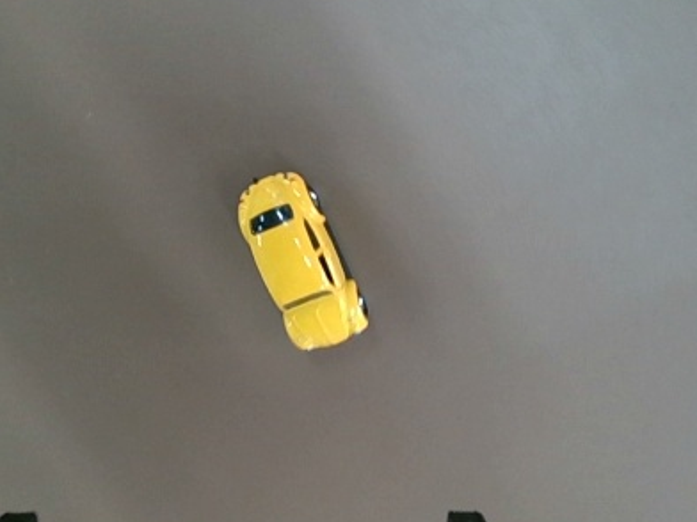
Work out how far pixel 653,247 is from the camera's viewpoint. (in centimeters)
39.6 centimeters
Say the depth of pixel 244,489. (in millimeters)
463 millimeters
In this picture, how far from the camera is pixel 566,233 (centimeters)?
39.9 centimeters
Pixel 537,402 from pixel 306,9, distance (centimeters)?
26.7 centimeters
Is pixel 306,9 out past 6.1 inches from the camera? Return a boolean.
true
